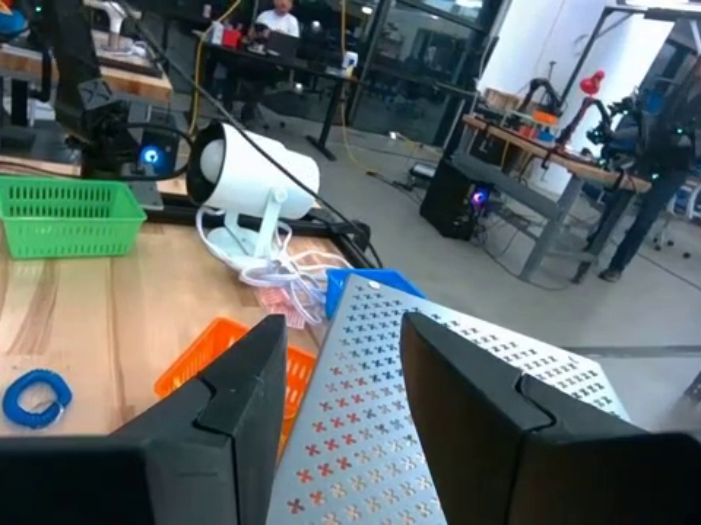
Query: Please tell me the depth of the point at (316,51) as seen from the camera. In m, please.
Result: 3.93 metres
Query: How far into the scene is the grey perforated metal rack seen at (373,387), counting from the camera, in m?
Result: 0.30 metres
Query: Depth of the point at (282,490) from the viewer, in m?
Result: 0.21 metres
